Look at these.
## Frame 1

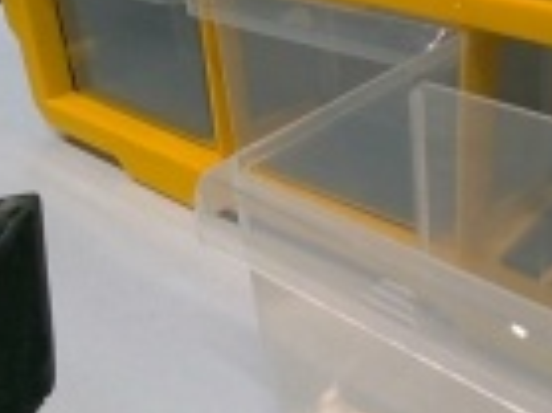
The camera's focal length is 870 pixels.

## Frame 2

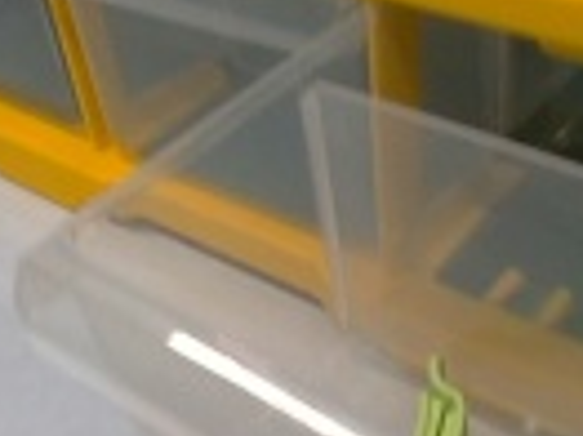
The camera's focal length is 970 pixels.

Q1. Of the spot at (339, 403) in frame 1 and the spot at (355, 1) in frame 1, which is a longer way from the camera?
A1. spot at (355, 1) in frame 1

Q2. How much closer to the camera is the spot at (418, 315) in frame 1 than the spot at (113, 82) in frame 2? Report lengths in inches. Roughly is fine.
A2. 6

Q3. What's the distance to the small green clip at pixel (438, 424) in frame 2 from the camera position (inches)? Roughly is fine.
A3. 8

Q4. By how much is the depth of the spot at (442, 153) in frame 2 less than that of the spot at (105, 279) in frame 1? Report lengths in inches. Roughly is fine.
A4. 6

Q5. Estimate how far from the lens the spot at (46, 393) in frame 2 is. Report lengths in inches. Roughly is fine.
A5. 11

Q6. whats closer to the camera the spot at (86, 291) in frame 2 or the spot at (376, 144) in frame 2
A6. spot at (86, 291) in frame 2

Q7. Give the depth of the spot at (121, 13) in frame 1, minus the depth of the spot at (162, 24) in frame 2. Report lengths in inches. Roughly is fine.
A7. 4

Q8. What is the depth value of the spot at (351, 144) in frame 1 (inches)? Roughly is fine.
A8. 9

